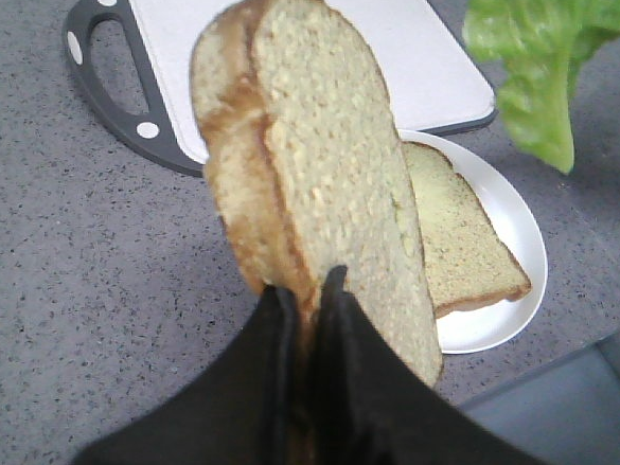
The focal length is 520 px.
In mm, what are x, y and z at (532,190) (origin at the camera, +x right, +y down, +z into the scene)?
(191, -36, 445)

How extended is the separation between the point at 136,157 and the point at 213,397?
1.084 feet

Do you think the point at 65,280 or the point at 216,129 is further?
the point at 65,280

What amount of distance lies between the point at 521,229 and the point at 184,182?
255mm

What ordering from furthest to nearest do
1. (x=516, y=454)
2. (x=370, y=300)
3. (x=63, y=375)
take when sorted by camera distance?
(x=63, y=375) > (x=370, y=300) > (x=516, y=454)

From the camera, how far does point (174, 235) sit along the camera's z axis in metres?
0.351

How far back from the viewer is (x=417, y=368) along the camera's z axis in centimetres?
17.3

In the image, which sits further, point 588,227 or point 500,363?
point 588,227

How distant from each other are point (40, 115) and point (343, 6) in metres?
0.302

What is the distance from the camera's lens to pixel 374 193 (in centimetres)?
15.9

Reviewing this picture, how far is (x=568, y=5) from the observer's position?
247 millimetres

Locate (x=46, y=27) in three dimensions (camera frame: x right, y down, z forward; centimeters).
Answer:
(-21.6, -16.8, 42.3)

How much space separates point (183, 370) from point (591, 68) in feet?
1.725

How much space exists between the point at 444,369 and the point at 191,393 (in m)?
0.292

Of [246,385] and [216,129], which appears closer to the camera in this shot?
[246,385]

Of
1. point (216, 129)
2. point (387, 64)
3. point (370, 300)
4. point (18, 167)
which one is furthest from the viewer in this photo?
point (387, 64)

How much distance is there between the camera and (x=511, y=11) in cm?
25.9

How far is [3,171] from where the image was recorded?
34.8 cm

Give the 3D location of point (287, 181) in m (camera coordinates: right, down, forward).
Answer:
(-0.005, -0.011, 0.114)

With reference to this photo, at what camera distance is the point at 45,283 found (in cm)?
31.6

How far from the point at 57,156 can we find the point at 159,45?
5.31 inches

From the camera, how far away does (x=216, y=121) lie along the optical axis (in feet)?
0.380

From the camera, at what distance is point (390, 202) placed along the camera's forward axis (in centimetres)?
17.1
